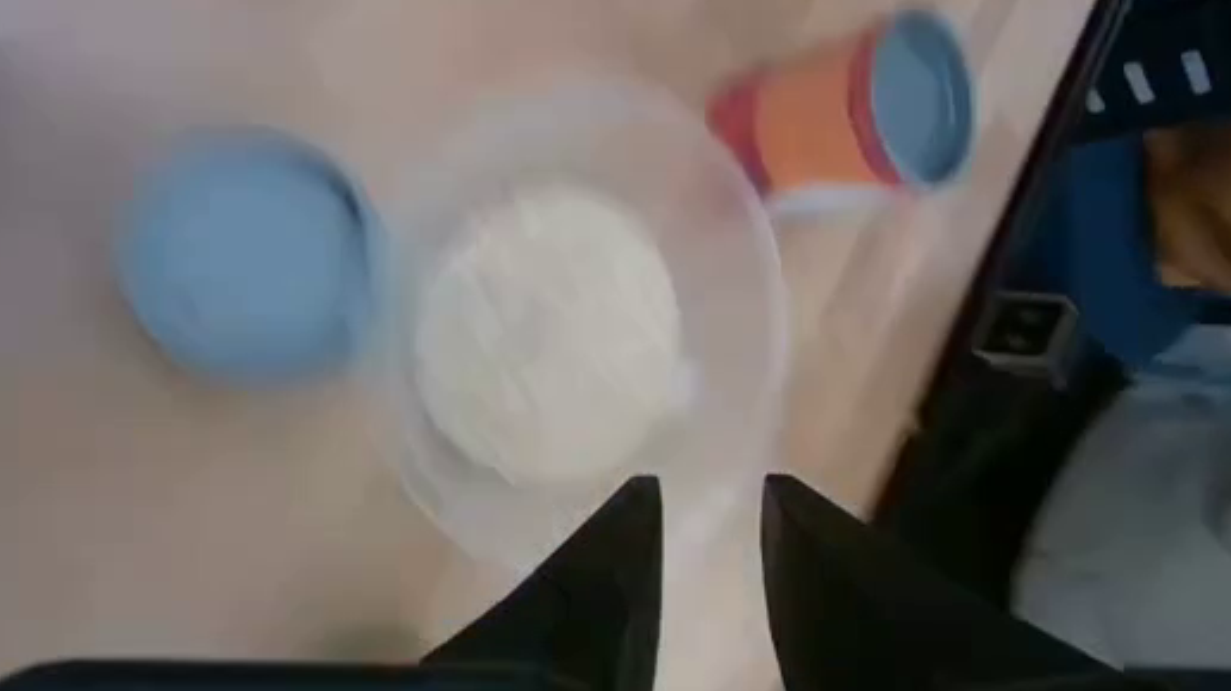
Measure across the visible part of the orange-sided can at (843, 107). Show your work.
Actual size ~ 5.6 cm
Edges: (820, 49), (878, 193)
Size in the image = sqrt((878 - 820)**2 + (193 - 49)**2) = 155 px
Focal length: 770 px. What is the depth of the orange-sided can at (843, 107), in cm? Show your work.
Depth = focal length * actual size / size in the image = 770 * 5.6 / 155 = 27.8 cm
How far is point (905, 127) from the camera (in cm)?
28.1
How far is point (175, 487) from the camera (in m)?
0.22
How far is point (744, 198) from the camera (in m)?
0.28
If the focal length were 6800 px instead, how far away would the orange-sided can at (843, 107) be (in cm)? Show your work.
Depth = focal length * actual size / size in the image = 6800 * 5.6 / 155 = 245.7 cm
